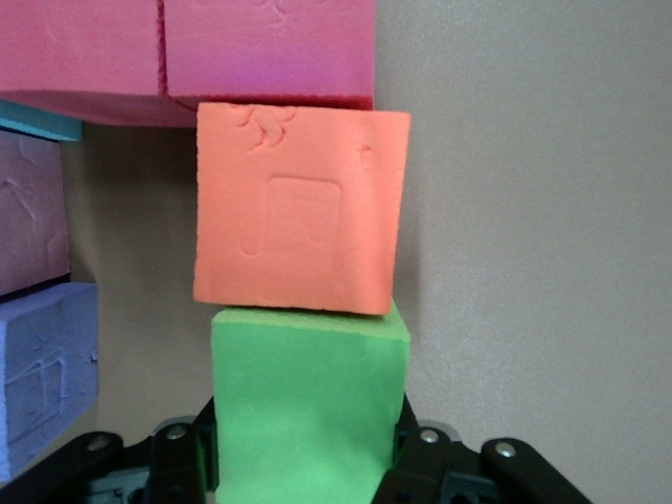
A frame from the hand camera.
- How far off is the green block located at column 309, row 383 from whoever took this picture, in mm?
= 121
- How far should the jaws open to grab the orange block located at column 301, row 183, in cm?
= 5.8
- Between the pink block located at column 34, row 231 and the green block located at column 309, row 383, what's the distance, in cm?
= 13.1
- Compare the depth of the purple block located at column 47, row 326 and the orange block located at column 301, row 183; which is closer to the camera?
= orange block
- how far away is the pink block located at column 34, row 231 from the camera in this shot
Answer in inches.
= 6.4
